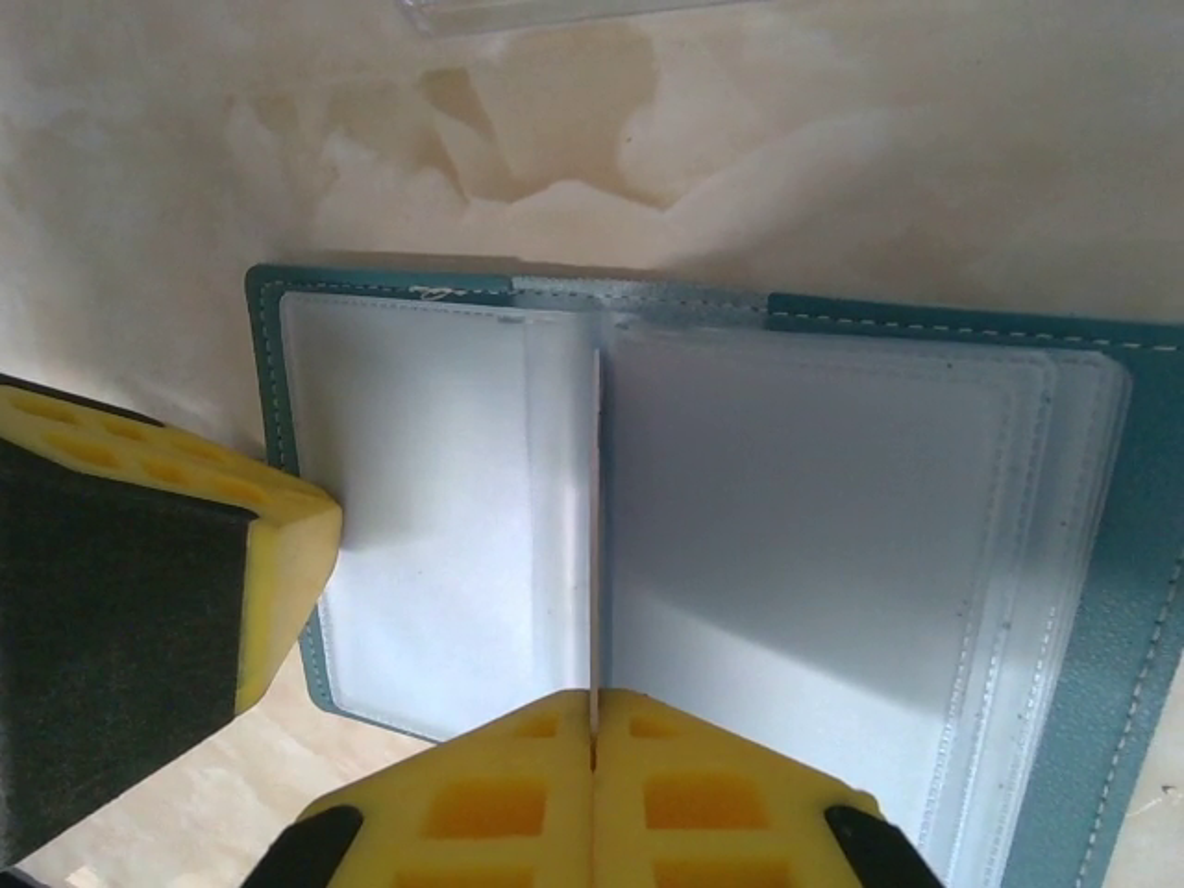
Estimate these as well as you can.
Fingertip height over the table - 4 centimetres
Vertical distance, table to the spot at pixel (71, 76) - 0 centimetres
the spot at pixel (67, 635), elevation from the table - 6 centimetres
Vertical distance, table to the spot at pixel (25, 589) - 7 centimetres
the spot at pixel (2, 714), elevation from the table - 7 centimetres
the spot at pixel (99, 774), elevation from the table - 6 centimetres
